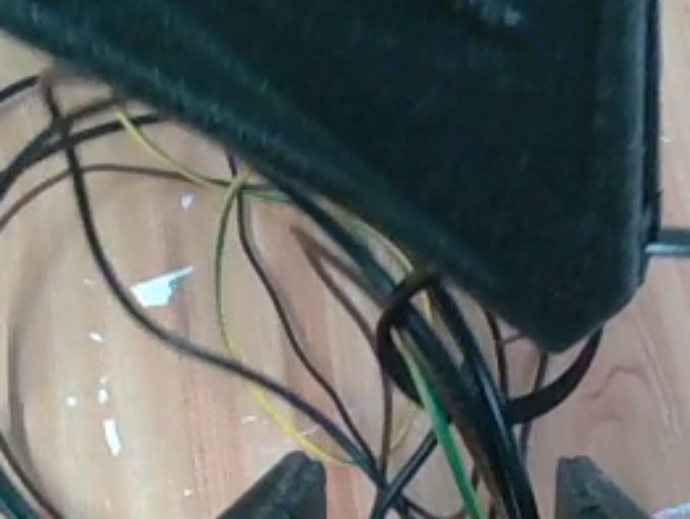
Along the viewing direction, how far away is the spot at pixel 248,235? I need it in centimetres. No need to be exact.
around 30 centimetres

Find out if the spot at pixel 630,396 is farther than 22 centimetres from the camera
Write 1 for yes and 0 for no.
1

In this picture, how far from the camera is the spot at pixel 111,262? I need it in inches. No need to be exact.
around 11 inches

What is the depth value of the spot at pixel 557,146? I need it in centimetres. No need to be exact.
around 9 centimetres

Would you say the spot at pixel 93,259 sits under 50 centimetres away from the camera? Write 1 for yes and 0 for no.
1

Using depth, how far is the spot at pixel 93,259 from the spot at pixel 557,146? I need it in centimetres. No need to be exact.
around 20 centimetres

